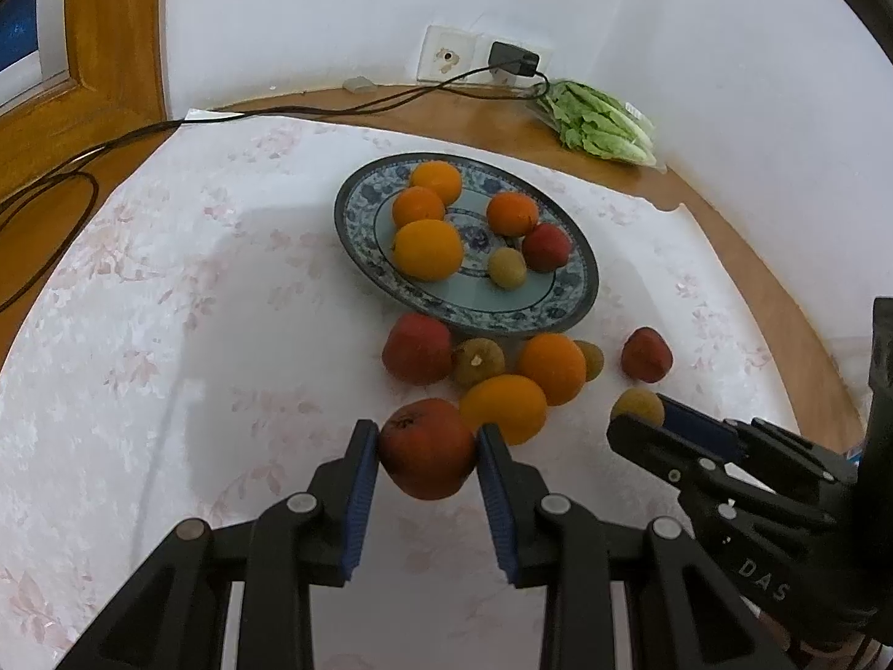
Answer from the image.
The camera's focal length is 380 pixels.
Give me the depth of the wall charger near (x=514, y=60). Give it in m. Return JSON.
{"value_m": 0.419}
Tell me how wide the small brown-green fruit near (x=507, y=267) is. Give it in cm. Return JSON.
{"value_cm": 2.3}
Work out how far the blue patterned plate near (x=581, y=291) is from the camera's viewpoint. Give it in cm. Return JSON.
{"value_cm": 22.3}
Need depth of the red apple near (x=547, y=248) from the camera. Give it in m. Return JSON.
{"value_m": 0.219}
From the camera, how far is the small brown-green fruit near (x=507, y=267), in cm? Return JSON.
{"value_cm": 20.7}
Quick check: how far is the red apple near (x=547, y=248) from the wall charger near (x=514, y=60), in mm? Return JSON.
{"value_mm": 393}
